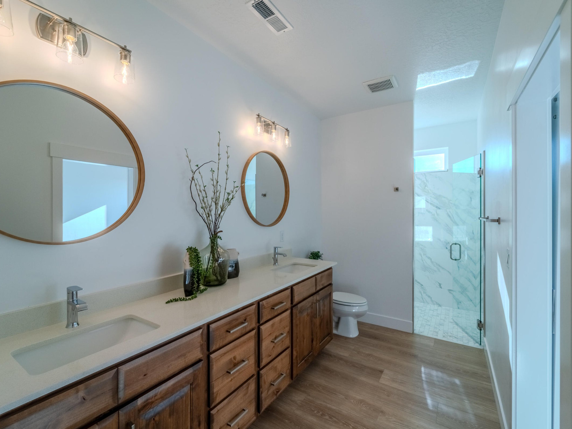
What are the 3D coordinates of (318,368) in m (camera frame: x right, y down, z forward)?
(0.28, 1.31, 2.43)

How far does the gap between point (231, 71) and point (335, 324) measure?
8.79 ft

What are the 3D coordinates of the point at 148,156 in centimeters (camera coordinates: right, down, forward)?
(-83, -35, 171)

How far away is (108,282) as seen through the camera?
1.51 meters

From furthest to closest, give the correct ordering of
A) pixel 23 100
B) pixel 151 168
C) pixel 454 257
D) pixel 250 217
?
pixel 454 257
pixel 250 217
pixel 151 168
pixel 23 100

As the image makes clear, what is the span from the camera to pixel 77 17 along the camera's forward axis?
140cm

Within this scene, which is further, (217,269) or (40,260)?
(217,269)

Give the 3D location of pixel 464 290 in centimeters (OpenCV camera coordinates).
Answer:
(196, 83, 314)

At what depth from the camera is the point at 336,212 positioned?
3.60 m

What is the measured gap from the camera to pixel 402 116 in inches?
125

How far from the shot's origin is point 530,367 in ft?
4.51

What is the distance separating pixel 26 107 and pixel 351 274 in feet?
10.5

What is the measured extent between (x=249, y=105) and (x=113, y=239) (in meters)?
1.56

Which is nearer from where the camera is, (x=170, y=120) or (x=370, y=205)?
(x=170, y=120)

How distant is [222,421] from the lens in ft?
4.83

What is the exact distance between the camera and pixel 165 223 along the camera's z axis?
1.80m

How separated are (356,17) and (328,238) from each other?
2.41 metres

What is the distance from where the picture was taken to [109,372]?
1040 millimetres

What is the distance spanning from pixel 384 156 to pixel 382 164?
0.29ft

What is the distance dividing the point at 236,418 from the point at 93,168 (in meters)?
1.53

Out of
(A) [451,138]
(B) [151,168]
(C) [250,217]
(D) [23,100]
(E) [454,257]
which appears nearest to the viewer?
(D) [23,100]

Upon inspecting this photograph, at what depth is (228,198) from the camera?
2249mm

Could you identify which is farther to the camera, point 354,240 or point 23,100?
point 354,240
